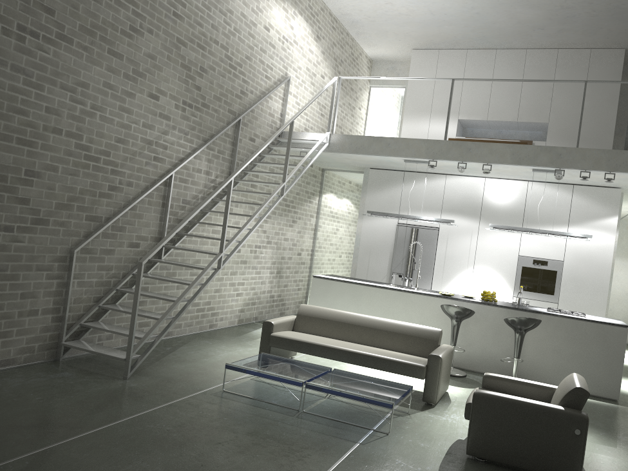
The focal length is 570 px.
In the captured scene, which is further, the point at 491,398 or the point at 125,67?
the point at 125,67

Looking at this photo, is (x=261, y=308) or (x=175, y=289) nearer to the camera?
(x=175, y=289)

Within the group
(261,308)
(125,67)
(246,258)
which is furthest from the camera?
(261,308)

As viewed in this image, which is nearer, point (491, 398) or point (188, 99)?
point (491, 398)

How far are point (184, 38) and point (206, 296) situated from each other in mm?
3517

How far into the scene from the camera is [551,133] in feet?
37.8

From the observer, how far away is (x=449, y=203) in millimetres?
10119

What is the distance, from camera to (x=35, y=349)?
552 centimetres

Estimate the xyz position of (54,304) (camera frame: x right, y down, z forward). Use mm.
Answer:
(-2582, 685, 5664)

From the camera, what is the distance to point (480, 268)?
32.4 ft

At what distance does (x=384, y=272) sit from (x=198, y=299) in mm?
3828

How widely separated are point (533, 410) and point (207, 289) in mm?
5077

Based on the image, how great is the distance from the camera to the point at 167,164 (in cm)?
705

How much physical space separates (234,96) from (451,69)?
601cm

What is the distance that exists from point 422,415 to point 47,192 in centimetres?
418

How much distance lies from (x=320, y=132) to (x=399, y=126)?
2965 millimetres

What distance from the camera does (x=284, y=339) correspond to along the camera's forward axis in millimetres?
6482

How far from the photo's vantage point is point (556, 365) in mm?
7604

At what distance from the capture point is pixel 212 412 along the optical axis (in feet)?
15.7

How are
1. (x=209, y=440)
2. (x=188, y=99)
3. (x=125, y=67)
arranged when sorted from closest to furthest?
(x=209, y=440) < (x=125, y=67) < (x=188, y=99)

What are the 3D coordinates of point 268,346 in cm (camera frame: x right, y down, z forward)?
(-53, 129, 662)

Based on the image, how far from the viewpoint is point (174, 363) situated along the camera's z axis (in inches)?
247

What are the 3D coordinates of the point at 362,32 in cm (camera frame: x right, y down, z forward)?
(102, -429, 1210)
